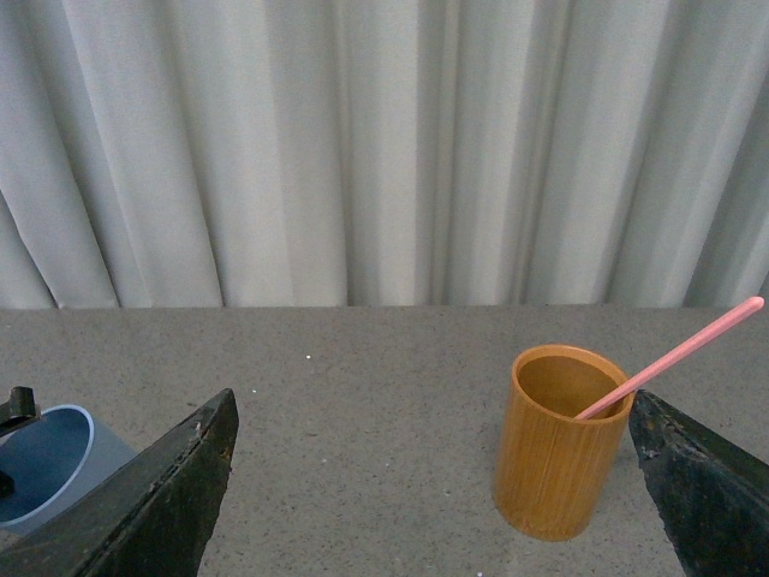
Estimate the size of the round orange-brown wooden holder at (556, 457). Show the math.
Actual size ≈ 14.8 cm
Opposite edges: (529, 534), (582, 349)
Apparent size = √((582 - 529)² + (534 - 349)²) = 192 px
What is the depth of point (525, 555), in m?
0.357
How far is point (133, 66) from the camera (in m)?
0.491
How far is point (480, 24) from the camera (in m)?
0.527
